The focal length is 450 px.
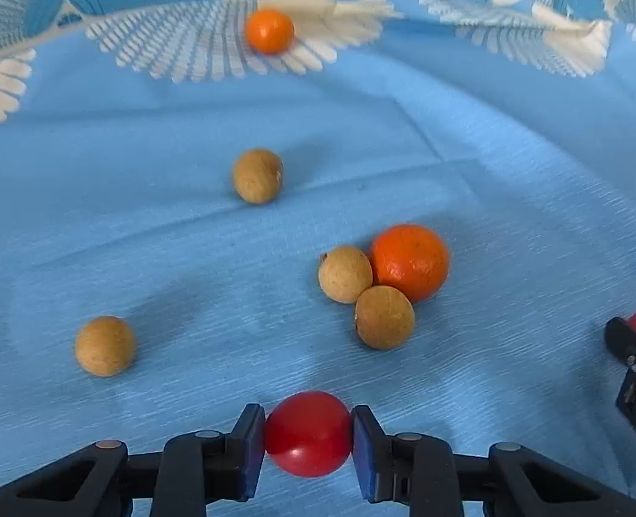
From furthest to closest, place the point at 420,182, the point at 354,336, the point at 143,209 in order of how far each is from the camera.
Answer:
1. the point at 420,182
2. the point at 143,209
3. the point at 354,336

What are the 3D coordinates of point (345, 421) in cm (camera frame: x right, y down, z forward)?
(0.9, 5.1, 13.6)

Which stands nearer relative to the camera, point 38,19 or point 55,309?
point 55,309

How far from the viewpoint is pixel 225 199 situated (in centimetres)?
22.7

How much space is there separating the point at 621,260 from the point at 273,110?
23.4 centimetres

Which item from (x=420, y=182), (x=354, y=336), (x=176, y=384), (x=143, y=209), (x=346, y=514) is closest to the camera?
(x=346, y=514)

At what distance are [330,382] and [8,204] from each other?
203 millimetres

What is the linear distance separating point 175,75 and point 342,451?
26.3 cm

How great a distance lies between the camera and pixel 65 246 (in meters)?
0.20

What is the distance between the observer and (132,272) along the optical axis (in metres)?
0.20

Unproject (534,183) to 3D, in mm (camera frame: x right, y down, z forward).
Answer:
(133, -49, 255)

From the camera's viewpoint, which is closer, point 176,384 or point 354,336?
point 176,384

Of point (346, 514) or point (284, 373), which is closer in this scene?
point (346, 514)

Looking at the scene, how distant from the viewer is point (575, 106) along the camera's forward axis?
32.9 centimetres

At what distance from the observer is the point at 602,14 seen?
510mm

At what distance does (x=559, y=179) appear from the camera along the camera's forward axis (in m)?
0.25

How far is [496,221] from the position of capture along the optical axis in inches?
9.42

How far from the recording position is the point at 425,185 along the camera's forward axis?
247 mm

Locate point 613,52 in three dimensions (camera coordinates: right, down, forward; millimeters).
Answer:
(339, -250, 404)

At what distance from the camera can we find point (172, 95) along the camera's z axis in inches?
10.67

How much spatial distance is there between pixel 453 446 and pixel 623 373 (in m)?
0.11

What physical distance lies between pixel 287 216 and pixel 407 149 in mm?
90

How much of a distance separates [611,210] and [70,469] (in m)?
0.30
